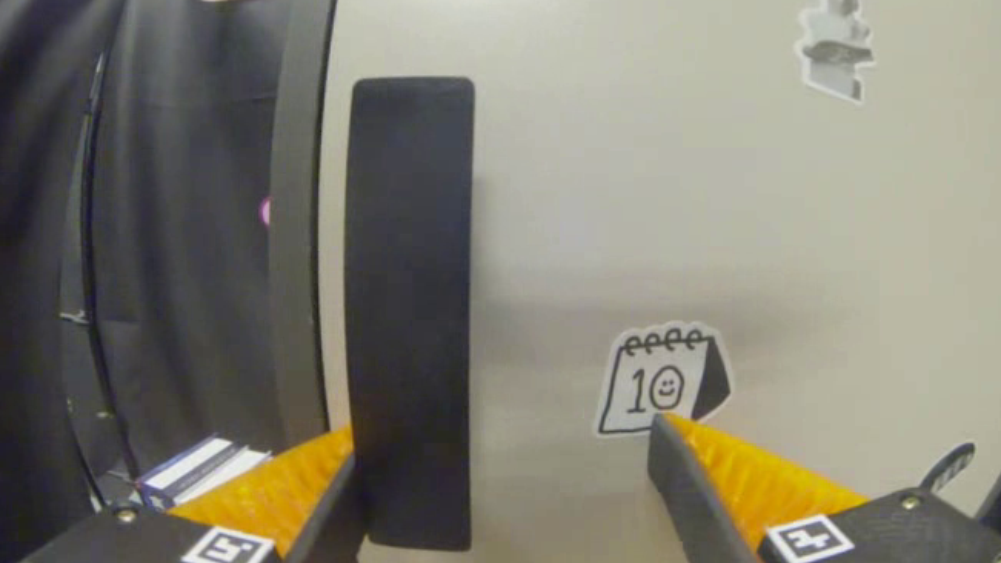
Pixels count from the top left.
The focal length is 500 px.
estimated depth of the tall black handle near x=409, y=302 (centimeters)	10.9
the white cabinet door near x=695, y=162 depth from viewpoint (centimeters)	14.3
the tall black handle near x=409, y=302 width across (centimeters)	2.9
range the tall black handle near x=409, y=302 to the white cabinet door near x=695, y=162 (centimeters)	9.4
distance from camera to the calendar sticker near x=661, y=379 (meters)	0.144
